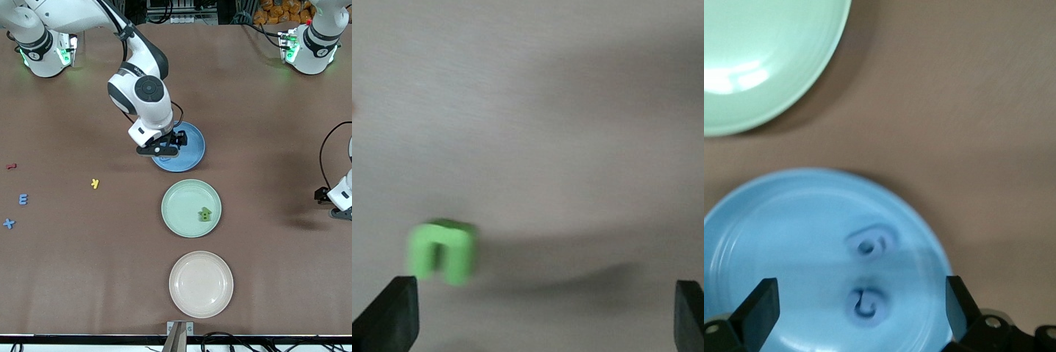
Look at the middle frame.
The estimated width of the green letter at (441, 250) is 27 millimetres.
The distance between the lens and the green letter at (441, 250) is 181 millimetres.
